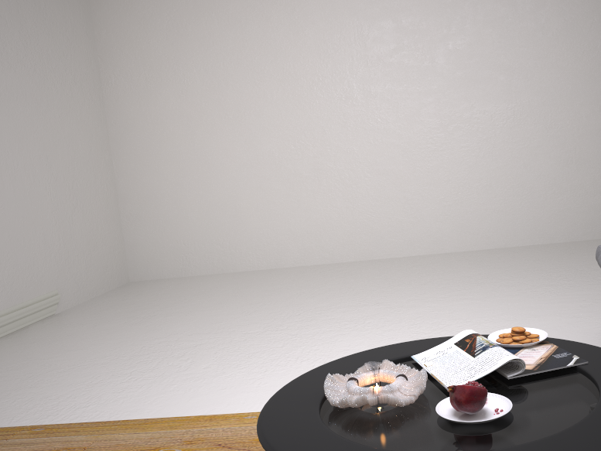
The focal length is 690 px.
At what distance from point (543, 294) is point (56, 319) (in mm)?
3716

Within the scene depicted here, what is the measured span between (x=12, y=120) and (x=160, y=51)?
1711mm

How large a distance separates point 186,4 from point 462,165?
3.03m

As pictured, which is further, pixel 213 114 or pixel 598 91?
pixel 213 114

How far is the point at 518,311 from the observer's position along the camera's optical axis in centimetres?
394

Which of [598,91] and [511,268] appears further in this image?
[598,91]

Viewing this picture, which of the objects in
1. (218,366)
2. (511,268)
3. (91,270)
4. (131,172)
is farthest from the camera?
(131,172)

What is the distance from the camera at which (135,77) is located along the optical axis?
6.76 meters

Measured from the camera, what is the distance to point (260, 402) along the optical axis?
305 cm

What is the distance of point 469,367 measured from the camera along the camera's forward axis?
5.61ft

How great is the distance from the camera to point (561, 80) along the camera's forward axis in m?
5.88

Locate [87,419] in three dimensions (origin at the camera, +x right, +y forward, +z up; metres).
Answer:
(-0.94, 3.16, -0.86)

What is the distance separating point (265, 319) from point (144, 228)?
8.99 feet

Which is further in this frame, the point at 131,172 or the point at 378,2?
the point at 131,172

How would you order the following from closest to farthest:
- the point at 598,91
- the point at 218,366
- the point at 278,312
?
1. the point at 218,366
2. the point at 278,312
3. the point at 598,91

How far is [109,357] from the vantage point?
4.18m

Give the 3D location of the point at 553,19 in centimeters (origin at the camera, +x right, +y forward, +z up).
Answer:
(223, 584, 182)

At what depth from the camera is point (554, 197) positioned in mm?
6025

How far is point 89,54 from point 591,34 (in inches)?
183

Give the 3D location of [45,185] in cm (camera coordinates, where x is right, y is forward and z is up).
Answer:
(-208, 581, 33)

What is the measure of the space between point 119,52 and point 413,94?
2879mm

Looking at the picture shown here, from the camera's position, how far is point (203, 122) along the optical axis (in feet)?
21.9

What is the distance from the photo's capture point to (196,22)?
6.56 metres
